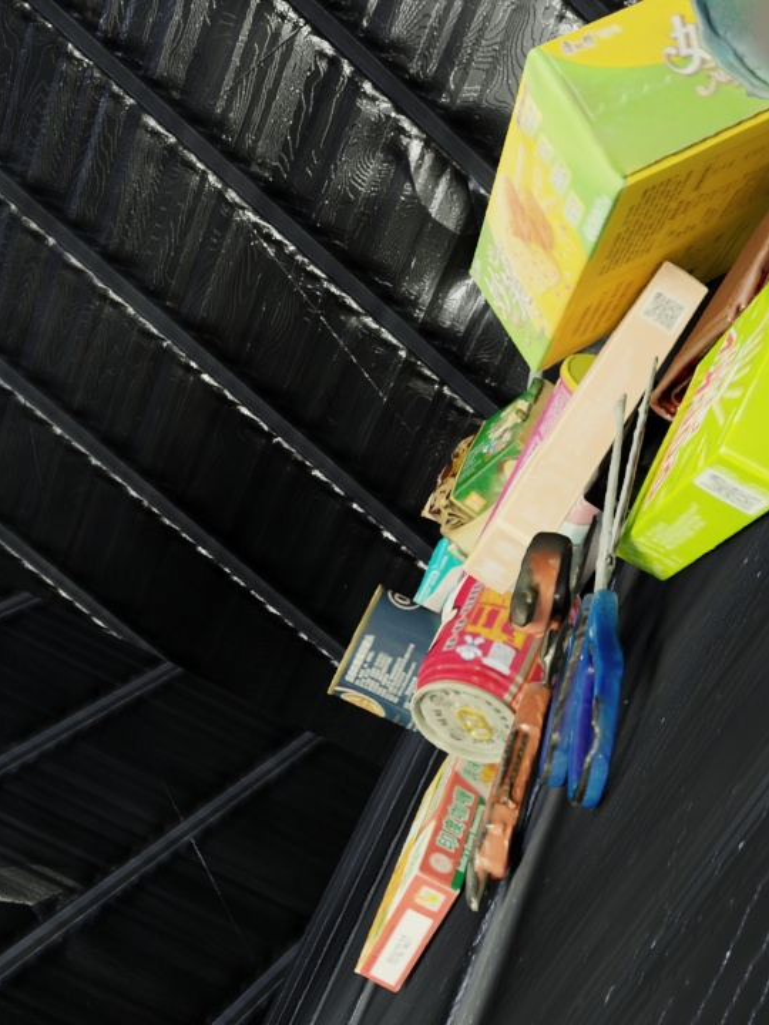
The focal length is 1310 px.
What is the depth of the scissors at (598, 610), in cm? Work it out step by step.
Edges: (621, 416), (575, 806)
Physical span across the view ≈ 13.9 cm
Apparent span = √((621 - 575)² + (806 - 416)²) = 393 px
Depth = focal length × physical span / apparent span = 1310 × 13.9 / 393 = 46.3 cm
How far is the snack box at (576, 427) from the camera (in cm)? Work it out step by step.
Edges: (691, 274), (482, 584)
Physical span across the view ≈ 17.6 cm
Apparent span = √((691 - 482)² + (584 - 274)²) = 374 px
Depth = focal length × physical span / apparent span = 1310 × 17.6 / 374 = 61.6 cm
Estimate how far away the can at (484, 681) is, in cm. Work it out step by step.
Edges: (509, 597), (434, 746)
Physical span across the view ≈ 8.6 cm
Apparent span = √((509 - 434)² + (746 - 597)²) = 167 px
Depth = focal length × physical span / apparent span = 1310 × 8.6 / 167 = 67.5 cm
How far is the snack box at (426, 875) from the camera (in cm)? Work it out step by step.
Edges: (472, 761), (381, 987)
Physical span across the view ≈ 13.2 cm
Apparent span = √((472 - 381)² + (987 - 761)²) = 244 px
Depth = focal length × physical span / apparent span = 1310 × 13.2 / 244 = 70.9 cm
